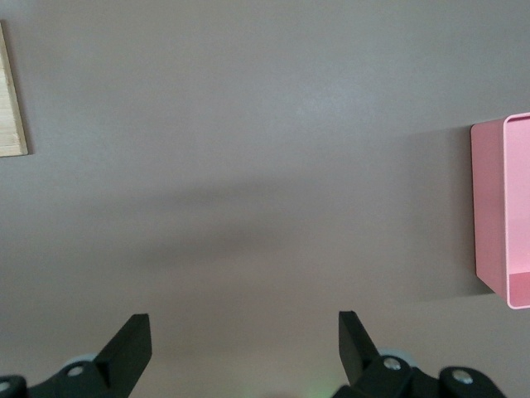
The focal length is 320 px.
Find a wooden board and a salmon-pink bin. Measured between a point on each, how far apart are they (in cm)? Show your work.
Wooden board: pixel (12, 132), depth: about 59.0 cm
Salmon-pink bin: pixel (499, 141), depth: about 50.2 cm
Gap in the image plane: about 84.3 cm
Depth gap = 59.0 - 50.2 = 8.8 cm
Distance = sqrt(gap in the image plane^2 + depth gap^2) = sqrt(84.3^2 + 8.8^2) = 84.8 cm
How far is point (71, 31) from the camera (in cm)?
57.3
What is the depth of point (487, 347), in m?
0.656
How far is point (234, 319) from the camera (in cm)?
66.5
